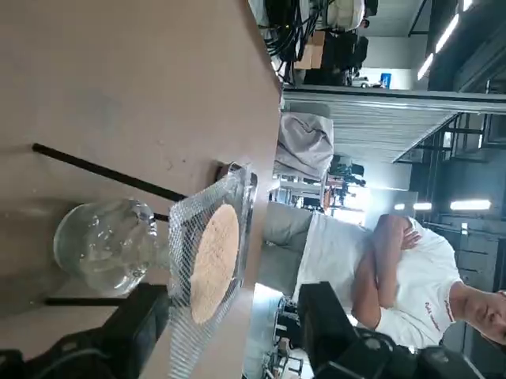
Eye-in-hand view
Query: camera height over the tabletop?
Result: about 20.4 cm
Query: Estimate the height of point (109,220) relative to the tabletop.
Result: about 4.3 cm
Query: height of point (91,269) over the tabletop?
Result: about 4.3 cm
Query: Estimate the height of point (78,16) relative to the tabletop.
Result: about 0.0 cm
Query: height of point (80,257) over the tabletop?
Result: about 3.2 cm
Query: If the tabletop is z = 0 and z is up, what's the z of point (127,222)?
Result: about 5.4 cm
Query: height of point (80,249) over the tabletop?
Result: about 3.1 cm
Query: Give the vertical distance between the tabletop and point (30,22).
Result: about 0.0 cm
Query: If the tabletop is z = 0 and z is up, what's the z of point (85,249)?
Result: about 3.6 cm
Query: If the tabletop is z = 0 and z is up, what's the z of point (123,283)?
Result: about 5.9 cm
